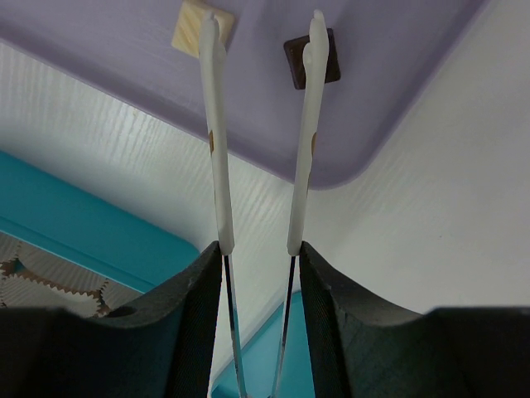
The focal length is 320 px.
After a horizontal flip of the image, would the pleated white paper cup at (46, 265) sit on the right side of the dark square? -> yes
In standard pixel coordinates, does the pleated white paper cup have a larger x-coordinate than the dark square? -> no
